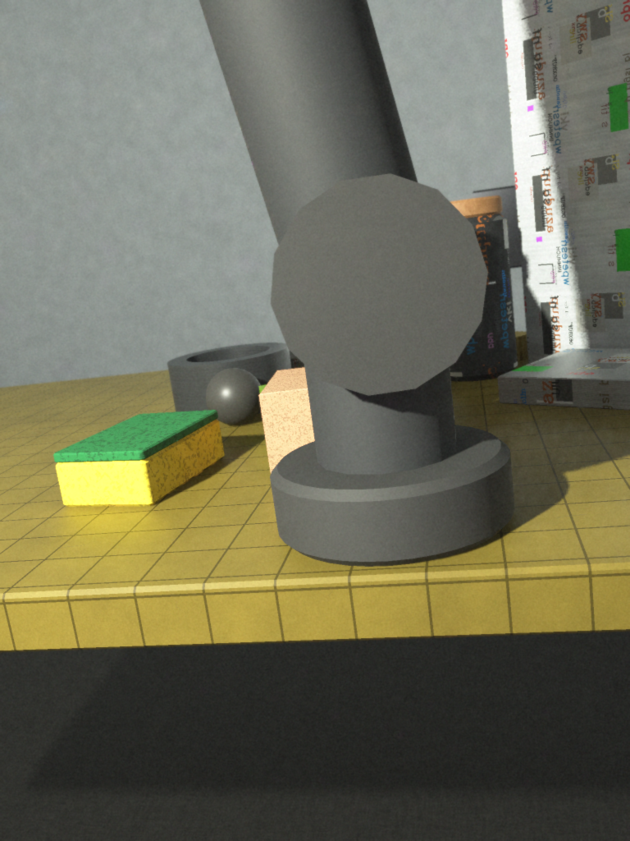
Checking the sponge @ column 139, row 459 against the ball @ column 234, row 396, the one with less depth is the sponge.
As the crow flies, the spot at column 305, row 436 to the ball @ column 234, row 396 is 7.0 in.
Depth-wise, of the spot at column 511, row 186 and the spot at column 400, row 349, the nearer is the spot at column 400, row 349.
The distance of the spot at column 384, row 551 from the sponge @ column 139, row 459 is about 7.2 in.
The camera is separated from the spot at column 305, row 436 by 18.2 in.
Measured point to point, the spot at column 545, row 92 and the spot at column 372, row 272 are 16.9 in apart.
The spot at column 372, row 272 sits 12.7 in from the camera.
